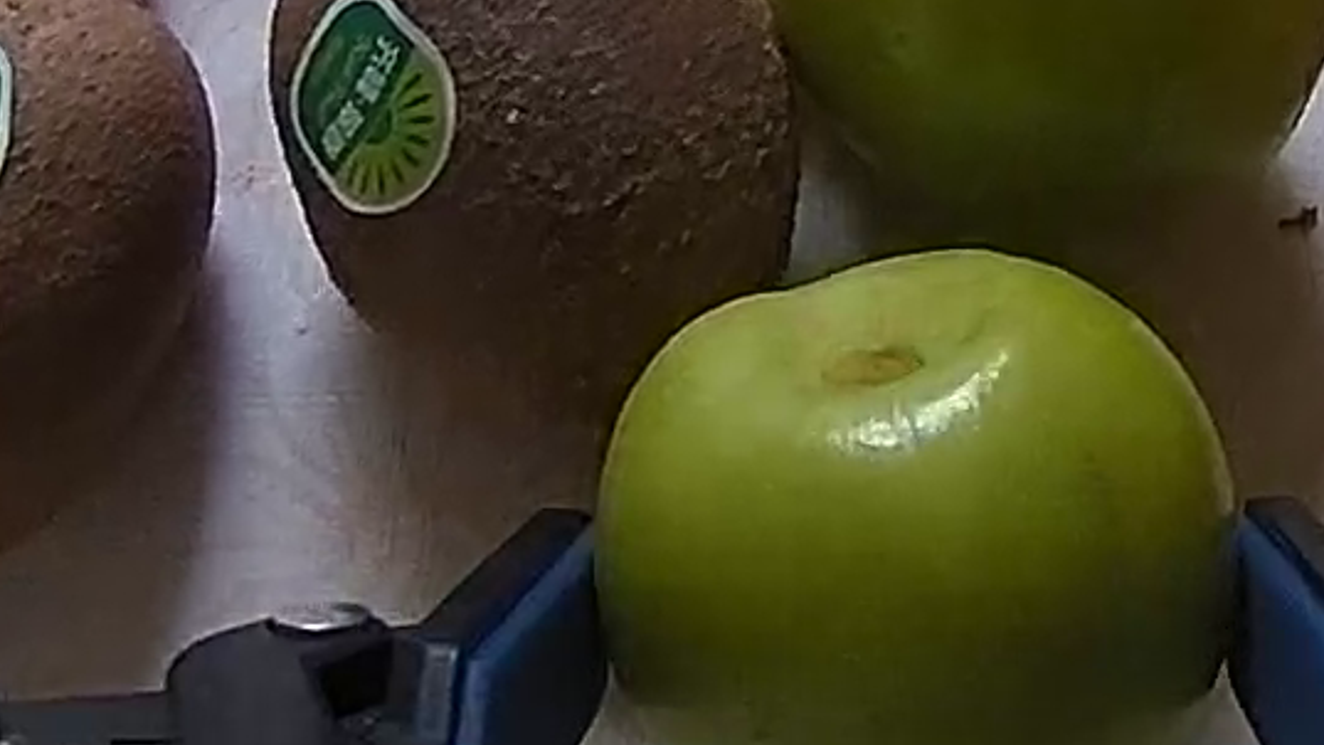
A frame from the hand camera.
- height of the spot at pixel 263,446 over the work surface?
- Its height is 0.0 centimeters.
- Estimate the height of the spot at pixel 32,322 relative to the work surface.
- It's 2.8 centimeters up.
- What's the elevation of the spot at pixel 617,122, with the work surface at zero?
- It's 3.5 centimeters up.
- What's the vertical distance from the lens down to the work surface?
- It's 17.6 centimeters up.
